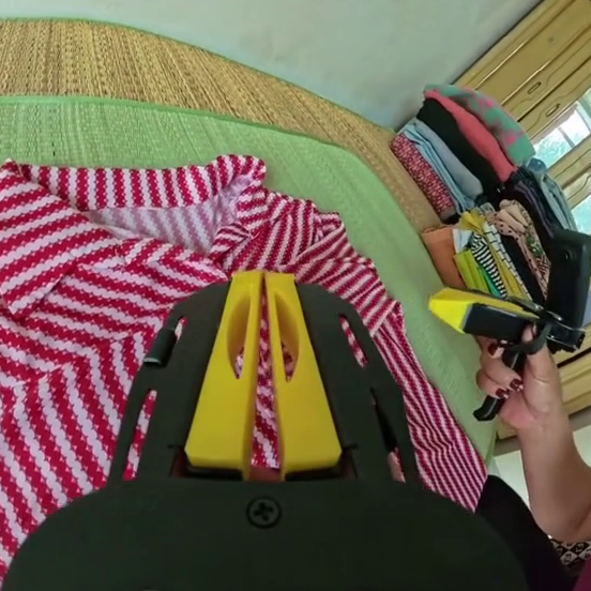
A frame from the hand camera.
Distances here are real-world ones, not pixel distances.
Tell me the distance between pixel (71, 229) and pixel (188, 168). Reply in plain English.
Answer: Pixel (188, 168) lies at a distance from pixel (71, 229) of about 17.5cm.
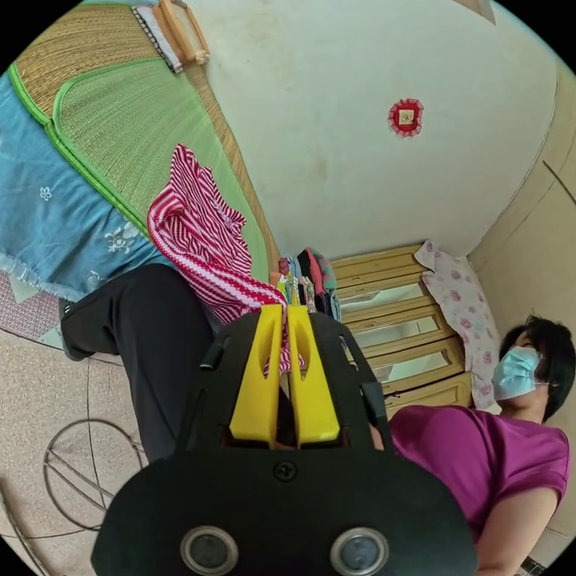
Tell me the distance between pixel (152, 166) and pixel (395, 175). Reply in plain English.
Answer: Pixel (395, 175) lies at a distance from pixel (152, 166) of about 193.6cm.
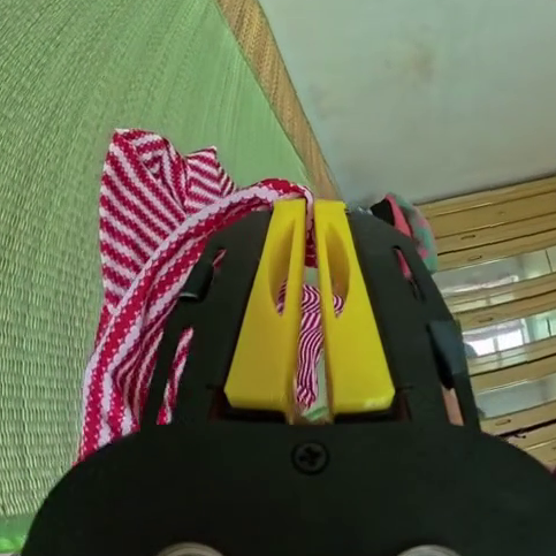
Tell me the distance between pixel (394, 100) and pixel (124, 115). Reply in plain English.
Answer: Pixel (124, 115) lies at a distance from pixel (394, 100) of about 135.6cm.
